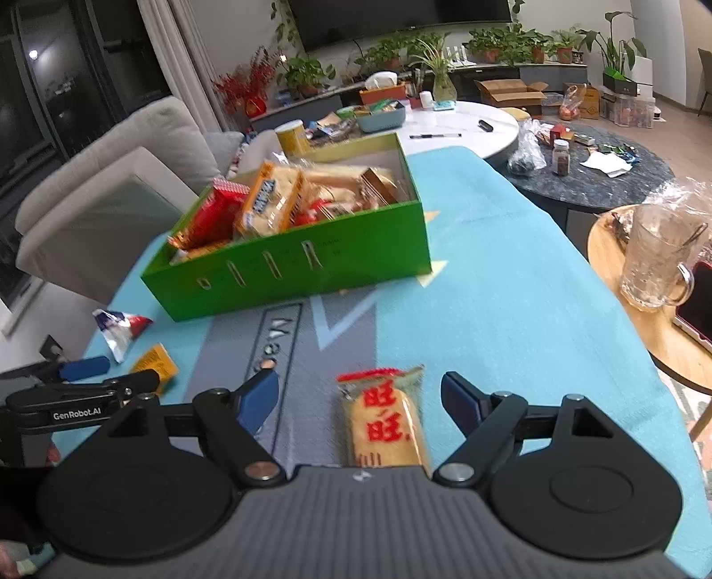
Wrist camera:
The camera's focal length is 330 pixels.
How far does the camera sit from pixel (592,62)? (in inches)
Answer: Approximately 64.3 in.
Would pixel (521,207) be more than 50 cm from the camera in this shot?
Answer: No.
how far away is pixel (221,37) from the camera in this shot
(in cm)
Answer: Approximately 168.7 cm.
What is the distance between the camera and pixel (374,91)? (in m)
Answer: Approximately 1.049 m.
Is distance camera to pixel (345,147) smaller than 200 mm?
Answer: No.
